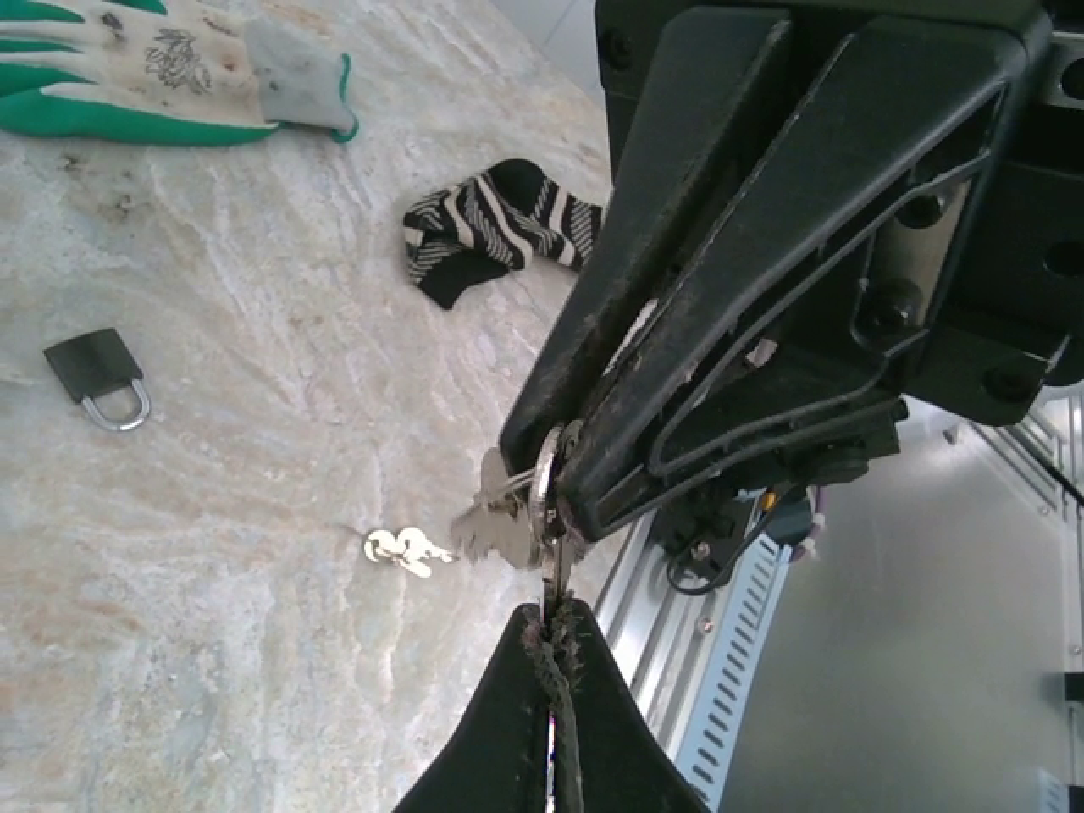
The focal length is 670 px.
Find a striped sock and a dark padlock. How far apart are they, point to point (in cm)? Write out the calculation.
Striped sock: at (500, 221), depth ≈ 47.4 cm
Dark padlock: at (99, 376), depth ≈ 31.3 cm
Gap in the image plane ≈ 21.7 cm
Depth gap = 47.4 - 31.3 = 16.1 cm
Straight-line distance = √(gap in the image plane² + depth gap²) = √(21.7² + 16.1²) = 27.0 cm
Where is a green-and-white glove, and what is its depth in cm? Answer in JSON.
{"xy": [153, 77], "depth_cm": 37.5}
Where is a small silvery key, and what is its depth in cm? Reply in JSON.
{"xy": [556, 585], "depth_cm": 9.2}
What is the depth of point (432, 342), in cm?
42.7
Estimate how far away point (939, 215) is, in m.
0.098
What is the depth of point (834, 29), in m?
0.095
